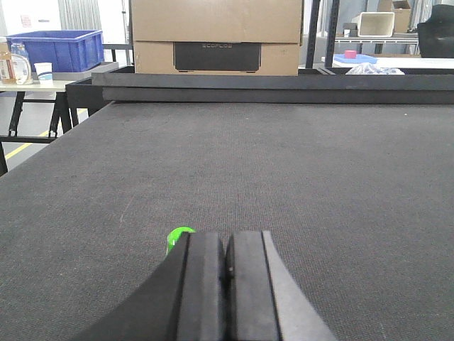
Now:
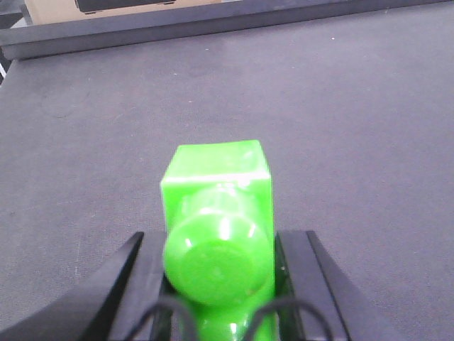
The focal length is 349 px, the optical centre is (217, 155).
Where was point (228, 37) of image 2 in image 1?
[299, 105]
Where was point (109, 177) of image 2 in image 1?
[171, 166]
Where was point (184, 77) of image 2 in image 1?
[255, 121]
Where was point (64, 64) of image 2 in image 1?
[150, 107]
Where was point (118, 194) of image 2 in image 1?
[178, 176]
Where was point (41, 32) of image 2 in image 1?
[139, 79]
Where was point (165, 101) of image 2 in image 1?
[235, 132]
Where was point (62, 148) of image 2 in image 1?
[133, 147]
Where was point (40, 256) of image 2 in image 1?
[89, 203]
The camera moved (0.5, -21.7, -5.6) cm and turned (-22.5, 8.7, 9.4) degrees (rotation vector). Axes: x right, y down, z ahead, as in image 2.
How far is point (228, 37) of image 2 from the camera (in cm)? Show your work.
Match in image 1: (299, 105)
Lens distortion: small
With the camera's turn undone = (299, 105) rotated by (22.5, -8.7, -9.4) degrees = (230, -59)
Shift in y = -59 - 37 = -96 px
Pixels from centre = -59 - 155 = -214 px
Depth = (focal length * move down - pixels from centre * move ahead) / shift = (349 * (-21.7) - (-214) * (-5.6)) / (-96) = (-7573.3 - 1198.4) / (-96) = -8771.7 / (-96) = 91.4 cm
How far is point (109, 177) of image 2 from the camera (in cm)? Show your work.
Match in image 1: (171, 166)
Lens distortion: small
With the camera's turn undone = (171, 166) rotated by (22.5, -8.7, -9.4) degrees = (101, 35)
Shift in y = 35 - 177 = -142 px
Pixels from centre = 35 - 155 = -120 px
Depth = (focal length * move down - pixels from centre * move ahead) / shift = (349 * (-21.7) - (-120) * (-5.6)) / (-142) = (-7573.3 - 672) / (-142) = -8245.3 / (-142) = 58.1 cm
